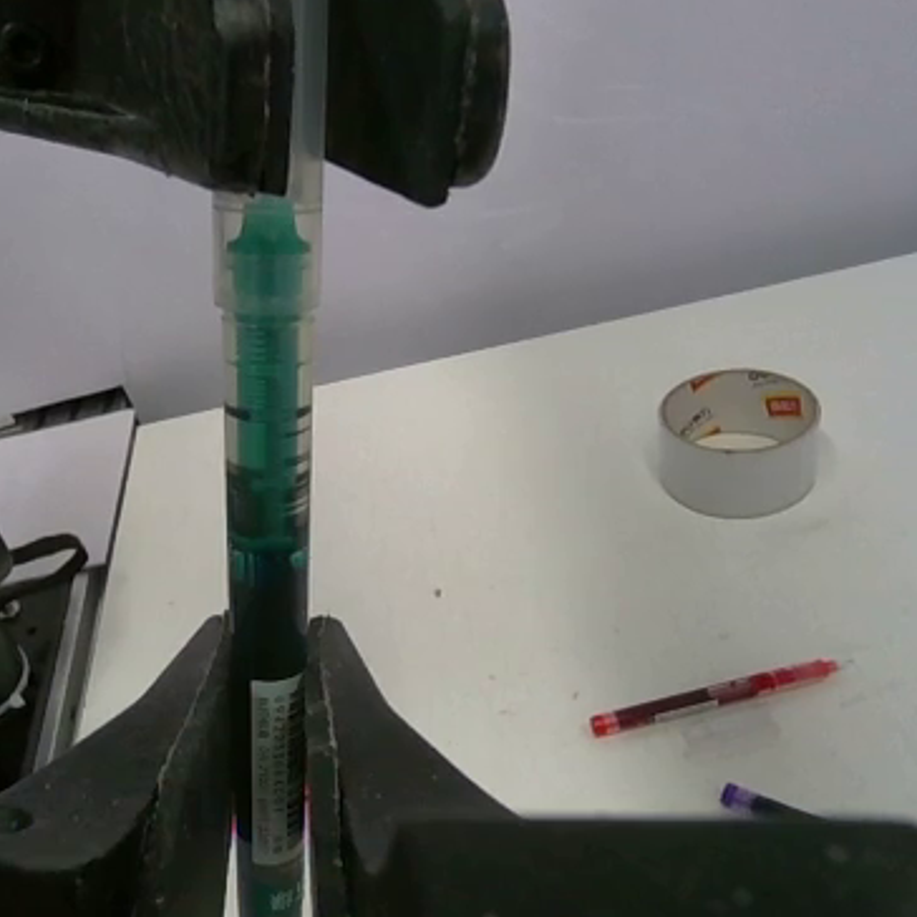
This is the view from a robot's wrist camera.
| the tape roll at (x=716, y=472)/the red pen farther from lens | the tape roll |
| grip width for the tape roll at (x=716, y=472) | 80 millimetres |
